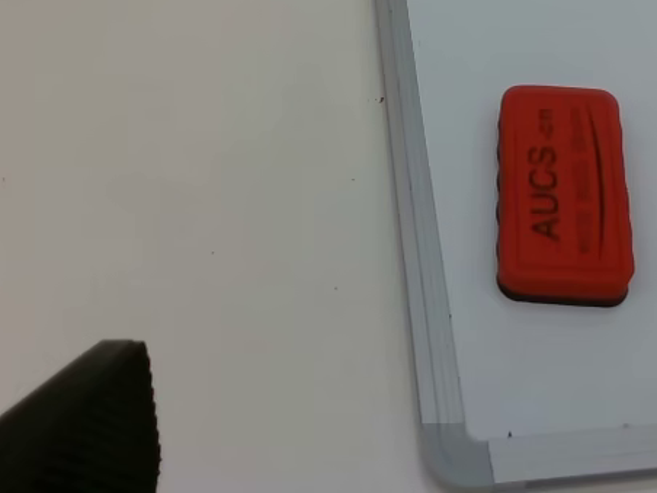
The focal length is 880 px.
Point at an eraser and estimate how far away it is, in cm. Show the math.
Location: (563, 195)
Endpoints: (499, 196), (628, 196)
Apparent size = 628 − 499 = 129 px
Real size ≈ 4.7 cm
Distance from the camera = focal length × real size ÷ apparent size = 880 × 4.7 ÷ 129 = 32.1 cm
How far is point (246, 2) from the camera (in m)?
0.400
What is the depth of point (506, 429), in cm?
28.8
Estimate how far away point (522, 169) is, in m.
0.326
